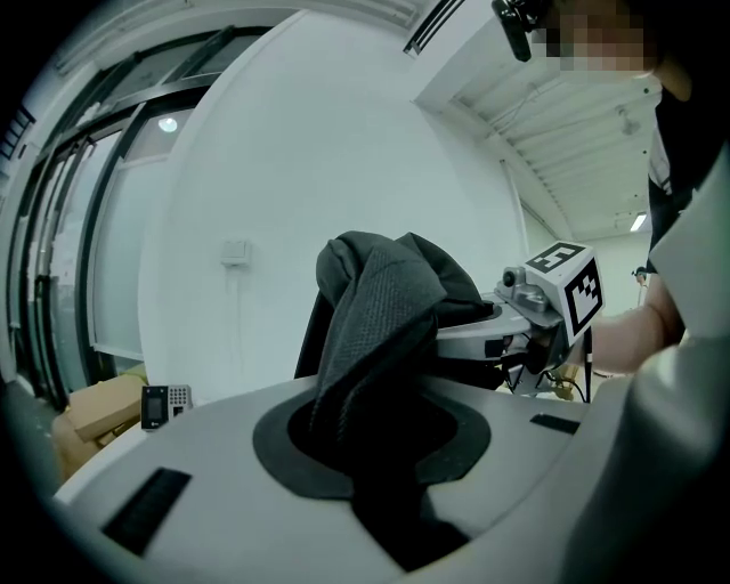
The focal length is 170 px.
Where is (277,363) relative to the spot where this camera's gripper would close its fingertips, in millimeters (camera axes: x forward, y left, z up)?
(397, 299, -185)

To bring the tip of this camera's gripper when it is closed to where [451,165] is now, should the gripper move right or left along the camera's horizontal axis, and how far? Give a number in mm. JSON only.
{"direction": "right", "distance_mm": 534}

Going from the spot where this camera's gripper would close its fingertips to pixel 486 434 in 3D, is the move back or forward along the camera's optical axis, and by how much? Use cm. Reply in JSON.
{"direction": "back", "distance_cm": 6.8}

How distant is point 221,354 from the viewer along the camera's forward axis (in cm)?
43.8

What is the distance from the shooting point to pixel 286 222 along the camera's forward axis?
0.54m

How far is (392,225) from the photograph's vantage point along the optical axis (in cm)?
69.9

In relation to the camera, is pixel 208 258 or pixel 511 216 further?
pixel 511 216

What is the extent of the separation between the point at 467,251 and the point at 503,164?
1.44 m

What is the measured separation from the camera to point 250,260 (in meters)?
0.49

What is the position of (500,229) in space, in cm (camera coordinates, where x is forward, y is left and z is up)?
(108.0, -102.0, 46.8)

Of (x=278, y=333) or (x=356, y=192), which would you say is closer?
(x=278, y=333)

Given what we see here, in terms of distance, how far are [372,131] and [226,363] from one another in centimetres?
117.1

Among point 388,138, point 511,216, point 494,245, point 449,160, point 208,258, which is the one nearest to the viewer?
point 208,258

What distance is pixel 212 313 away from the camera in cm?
43.6

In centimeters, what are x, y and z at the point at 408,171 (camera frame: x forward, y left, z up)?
(75.2, -21.4, 60.2)

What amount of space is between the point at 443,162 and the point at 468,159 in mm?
371

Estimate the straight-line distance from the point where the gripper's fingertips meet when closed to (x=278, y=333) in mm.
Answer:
507

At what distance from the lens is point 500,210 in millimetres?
1114

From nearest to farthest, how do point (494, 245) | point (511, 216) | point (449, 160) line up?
point (449, 160)
point (494, 245)
point (511, 216)

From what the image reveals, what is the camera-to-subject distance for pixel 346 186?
626 millimetres

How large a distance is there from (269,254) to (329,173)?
396 mm

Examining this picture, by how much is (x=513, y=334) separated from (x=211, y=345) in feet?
2.32

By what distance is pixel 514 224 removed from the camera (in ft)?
4.05

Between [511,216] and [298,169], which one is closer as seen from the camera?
[298,169]

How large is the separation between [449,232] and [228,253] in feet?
3.22

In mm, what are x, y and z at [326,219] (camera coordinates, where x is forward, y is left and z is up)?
(593, 144, 261)

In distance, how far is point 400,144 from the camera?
0.75 meters
